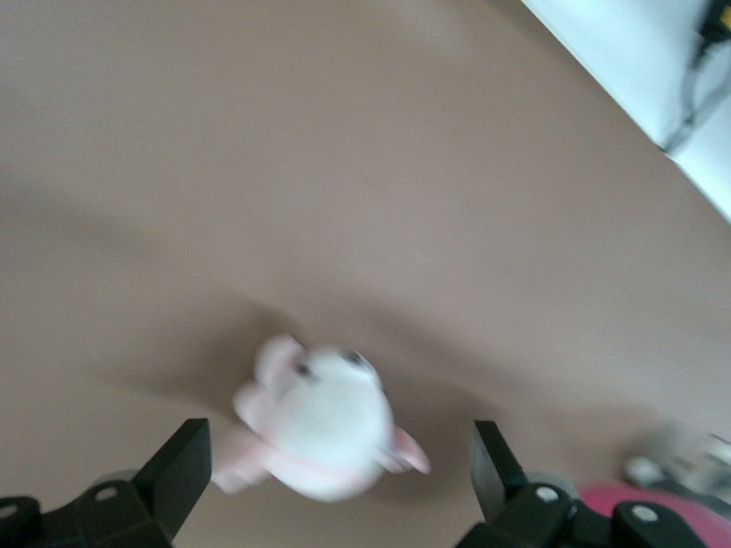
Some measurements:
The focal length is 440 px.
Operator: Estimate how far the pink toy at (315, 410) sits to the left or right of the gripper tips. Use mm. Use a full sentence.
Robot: The lateral move that lines the hand up with the pink toy at (315, 410) is 27 mm to the left.
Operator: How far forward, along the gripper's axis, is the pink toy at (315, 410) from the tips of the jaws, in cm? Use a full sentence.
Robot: Along the gripper's pointing direction, the pink toy at (315, 410) lies ahead of the fingertips by 14.4 cm.
